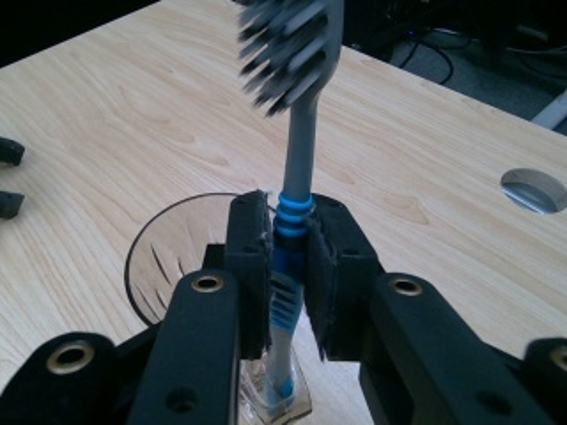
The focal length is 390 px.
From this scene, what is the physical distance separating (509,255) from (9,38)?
0.726 metres

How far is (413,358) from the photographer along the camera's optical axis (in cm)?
5.9

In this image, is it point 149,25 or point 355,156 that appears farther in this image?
point 149,25

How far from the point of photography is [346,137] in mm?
370

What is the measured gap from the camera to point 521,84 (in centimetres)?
154.1

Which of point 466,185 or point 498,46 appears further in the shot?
point 498,46

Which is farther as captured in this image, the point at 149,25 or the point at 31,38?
the point at 31,38

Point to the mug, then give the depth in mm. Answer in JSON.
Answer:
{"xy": [156, 257], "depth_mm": 191}

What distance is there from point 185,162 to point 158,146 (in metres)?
0.036

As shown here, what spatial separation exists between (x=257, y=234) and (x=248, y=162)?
270 millimetres

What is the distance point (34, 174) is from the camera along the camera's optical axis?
33.8 centimetres

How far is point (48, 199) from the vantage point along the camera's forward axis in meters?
0.319

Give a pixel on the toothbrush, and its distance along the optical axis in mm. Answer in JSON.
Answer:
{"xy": [303, 140], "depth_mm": 87}

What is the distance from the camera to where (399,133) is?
37.4 centimetres

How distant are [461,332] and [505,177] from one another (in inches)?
13.08

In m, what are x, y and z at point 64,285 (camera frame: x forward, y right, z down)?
(0.267, -0.159, 0.054)

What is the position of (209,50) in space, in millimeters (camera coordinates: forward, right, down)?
(474, -92, -203)

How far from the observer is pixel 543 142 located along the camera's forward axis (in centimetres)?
36.8

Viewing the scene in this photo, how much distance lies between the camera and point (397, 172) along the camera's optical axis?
13.45 inches
